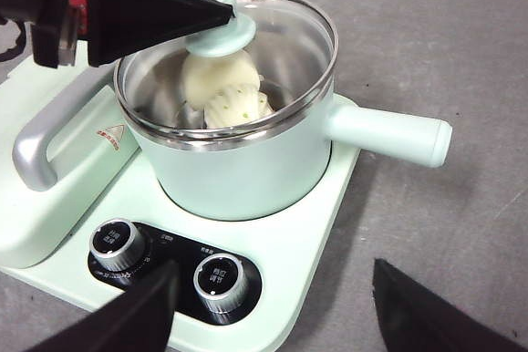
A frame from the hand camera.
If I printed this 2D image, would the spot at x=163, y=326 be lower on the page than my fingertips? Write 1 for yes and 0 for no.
1
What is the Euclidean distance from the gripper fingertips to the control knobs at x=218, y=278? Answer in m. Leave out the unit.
0.149
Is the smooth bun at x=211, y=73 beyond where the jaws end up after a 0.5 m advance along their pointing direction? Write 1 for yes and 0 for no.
0
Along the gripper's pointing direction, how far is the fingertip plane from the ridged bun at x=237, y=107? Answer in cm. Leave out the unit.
19.0
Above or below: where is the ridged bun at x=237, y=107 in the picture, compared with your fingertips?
above
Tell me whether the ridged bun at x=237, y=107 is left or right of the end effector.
left
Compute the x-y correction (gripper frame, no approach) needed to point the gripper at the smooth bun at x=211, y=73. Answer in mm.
49 to the left / 30 up
